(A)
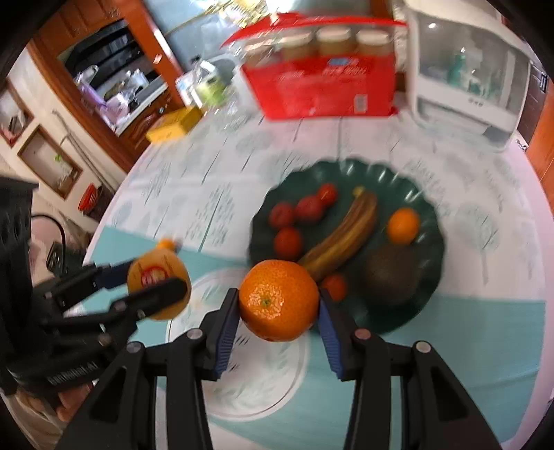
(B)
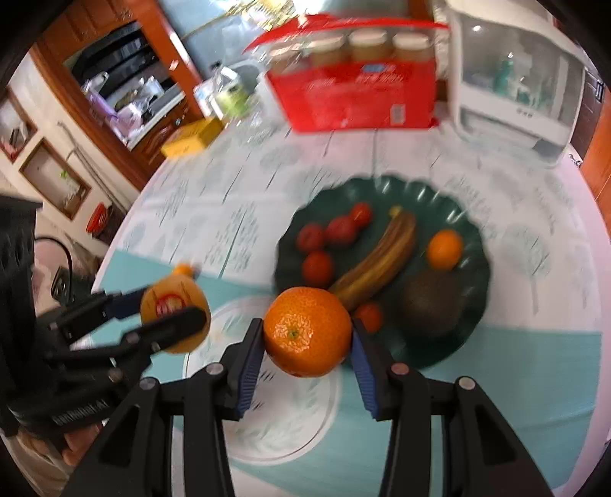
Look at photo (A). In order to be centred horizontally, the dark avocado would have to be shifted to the left.
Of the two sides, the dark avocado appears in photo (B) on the right.
